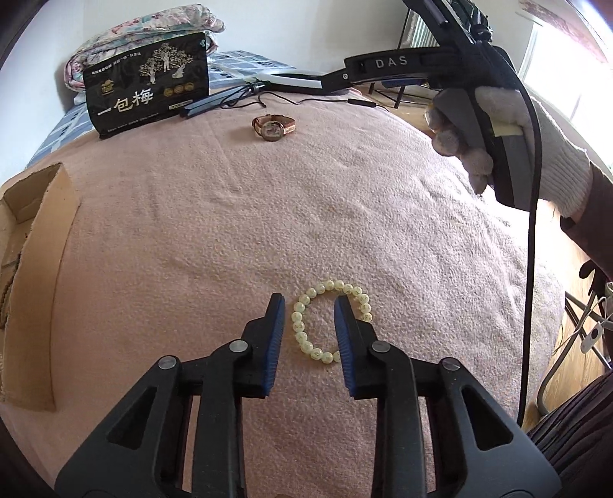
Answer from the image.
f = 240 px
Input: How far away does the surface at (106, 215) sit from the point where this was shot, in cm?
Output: That's 18.6 centimeters.
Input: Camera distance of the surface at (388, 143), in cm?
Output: Roughly 35.3 centimeters.
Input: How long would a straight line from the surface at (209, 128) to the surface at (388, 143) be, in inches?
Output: approx 11.4 inches
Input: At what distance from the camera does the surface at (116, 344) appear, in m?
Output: About 0.118 meters.
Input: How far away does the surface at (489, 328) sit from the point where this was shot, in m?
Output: I'd estimate 0.167 meters.
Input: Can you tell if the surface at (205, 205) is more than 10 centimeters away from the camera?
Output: yes
